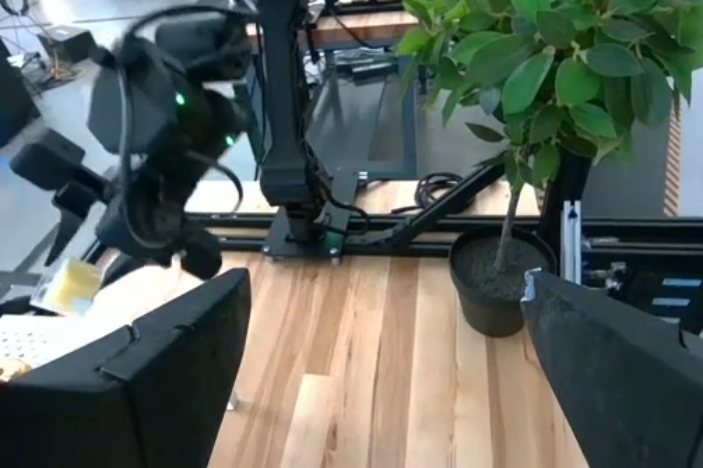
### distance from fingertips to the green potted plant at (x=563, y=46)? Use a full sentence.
Measured from the fingertips, the green potted plant at (x=563, y=46) is 0.263 m away.

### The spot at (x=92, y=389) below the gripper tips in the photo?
Yes.

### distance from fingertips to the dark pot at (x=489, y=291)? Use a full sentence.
Measured from the fingertips, the dark pot at (x=489, y=291) is 0.438 m away.

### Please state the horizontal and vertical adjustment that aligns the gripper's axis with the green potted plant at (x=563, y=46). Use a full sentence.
The in-plane displacement from the gripper axis to the green potted plant at (x=563, y=46) amounts to 0.130 m right and 0.062 m up.

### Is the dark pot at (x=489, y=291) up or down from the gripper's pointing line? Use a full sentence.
In the end effector's frame, the vertical direction toward the dark pot at (x=489, y=291) is down.

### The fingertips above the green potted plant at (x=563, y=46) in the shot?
No.

